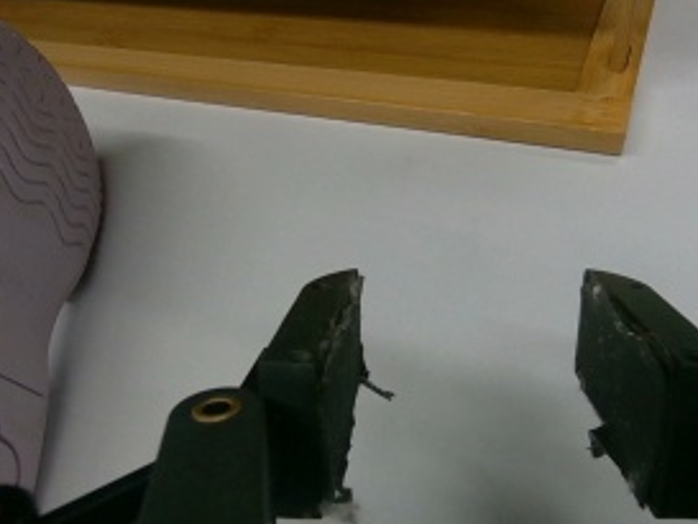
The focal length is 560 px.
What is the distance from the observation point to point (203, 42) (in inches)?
10.93

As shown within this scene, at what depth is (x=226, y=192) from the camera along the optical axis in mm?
211

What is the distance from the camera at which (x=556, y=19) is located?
23.0cm

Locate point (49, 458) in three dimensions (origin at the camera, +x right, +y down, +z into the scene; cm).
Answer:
(-7.9, 5.3, 15.7)

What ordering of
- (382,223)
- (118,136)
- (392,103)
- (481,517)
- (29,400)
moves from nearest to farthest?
1. (481,517)
2. (29,400)
3. (382,223)
4. (392,103)
5. (118,136)

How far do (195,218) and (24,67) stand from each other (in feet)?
0.220

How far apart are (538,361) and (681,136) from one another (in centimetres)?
10.2

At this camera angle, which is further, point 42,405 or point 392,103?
point 392,103

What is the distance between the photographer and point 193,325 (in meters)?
0.174

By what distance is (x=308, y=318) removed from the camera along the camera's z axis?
3.38 inches

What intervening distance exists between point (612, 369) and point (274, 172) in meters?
0.155

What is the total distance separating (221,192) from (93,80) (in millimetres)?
112

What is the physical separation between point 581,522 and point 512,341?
0.048 metres

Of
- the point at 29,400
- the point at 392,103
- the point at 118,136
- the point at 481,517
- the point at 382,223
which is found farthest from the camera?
the point at 118,136

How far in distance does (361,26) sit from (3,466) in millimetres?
214

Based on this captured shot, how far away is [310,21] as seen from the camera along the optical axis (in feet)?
0.889

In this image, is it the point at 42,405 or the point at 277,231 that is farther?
the point at 277,231

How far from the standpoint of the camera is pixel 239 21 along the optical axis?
11.22 inches

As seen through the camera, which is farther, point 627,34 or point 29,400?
point 627,34

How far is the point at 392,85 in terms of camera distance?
0.216 m

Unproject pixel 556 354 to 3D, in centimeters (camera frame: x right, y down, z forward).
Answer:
(5.5, 2.4, 14.0)

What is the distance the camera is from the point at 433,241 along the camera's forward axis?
174mm

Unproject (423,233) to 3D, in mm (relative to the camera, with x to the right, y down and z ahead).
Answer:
(24, -9, 177)
